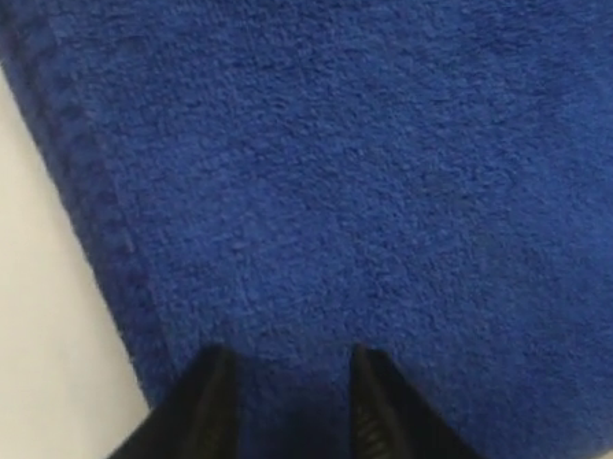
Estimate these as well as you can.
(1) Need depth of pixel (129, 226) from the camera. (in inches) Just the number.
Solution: 4.3
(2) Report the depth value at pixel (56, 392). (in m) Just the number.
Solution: 0.124
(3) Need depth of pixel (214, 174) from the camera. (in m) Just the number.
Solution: 0.112
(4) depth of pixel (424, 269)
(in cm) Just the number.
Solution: 12.7
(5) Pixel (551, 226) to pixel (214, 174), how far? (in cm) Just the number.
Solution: 7.0
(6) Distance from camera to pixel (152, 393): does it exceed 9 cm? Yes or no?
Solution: yes
